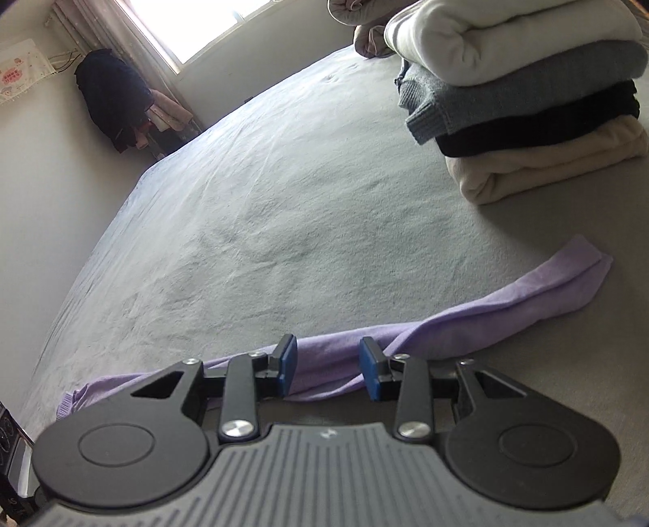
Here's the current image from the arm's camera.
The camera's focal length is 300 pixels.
In this image, the depth of the spot at (230,24) is roughly 175.8 cm.
In this image, the depth of the spot at (389,61) is roughly 57.8 cm.
In this image, the depth of the spot at (151,194) is roughly 102.9 cm.
In this image, the depth of the spot at (165,471) is roughly 4.0 cm.
In this image, the depth of the spot at (208,76) is roughly 199.1 cm.
In this image, the depth of the spot at (239,250) is roughly 35.0 cm.
From where the picture was taken, the spot at (335,112) is about 49.2 cm away.
distance from the spot at (151,194) to the spot at (230,24) is roughly 184.9 cm
